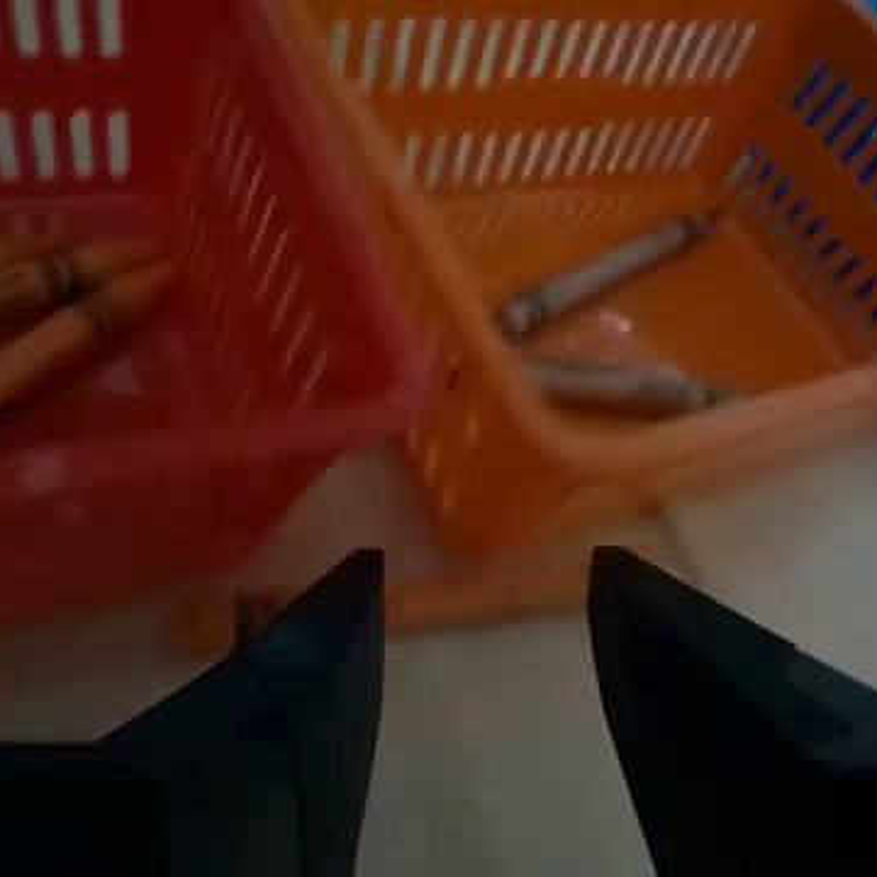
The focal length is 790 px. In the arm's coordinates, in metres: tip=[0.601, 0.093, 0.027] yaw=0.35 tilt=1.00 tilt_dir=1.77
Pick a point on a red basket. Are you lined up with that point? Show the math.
Red basket: pixel (93, 110)
Where the gripper would land, going straight down: (488, 575)
Error right in the picture ≈ -0.074 m
Error up in the picture ≈ 0.090 m
Picture right, in the arm's axes = (cos(yaw), sin(yaw)) = (cos(0.35), sin(0.35)) = (0.939, 0.343)
Picture up, in the arm's axes = (-sin(yaw), cos(yaw)) = (-0.343, 0.939)
Move = error right × picture right + error up × picture up = -0.074 × (0.939, 0.343) + 0.090 × (-0.343, 0.939) = (-0.100, 0.059) m
Target = tip + move = (0.601, 0.093) + (-0.100, 0.059) = (0.501, 0.152) m
Length of the move = √((-0.100)² + 0.059²) = 0.116 m
Lined up (within 0.02 m)? 0.116 ≥ 0.02, so no
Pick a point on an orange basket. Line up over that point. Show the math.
Orange basket: pixel (546, 123)
Where the gripper would land, going straight down: (488, 575)
Error right in the picture ≈ 0.022 m
Error up in the picture ≈ 0.123 m
Picture right, in the arm's axes = (cos(yaw), sin(yaw)) = (cos(0.35), sin(0.35)) = (0.939, 0.343)
Picture up, in the arm's axes = (-sin(yaw), cos(yaw)) = (-0.343, 0.939)
Move = error right × picture right + error up × picture up = 0.022 × (0.939, 0.343) + 0.123 × (-0.343, 0.939) = (-0.022, 0.123) m
Target = tip + move = (0.601, 0.093) + (-0.022, 0.123) = (0.579, 0.216) m
Length of the move = √((-0.022)² + 0.123²) = 0.125 m
Lined up before the move (within 0.02 m)? 0.125 ≥ 0.02, so no
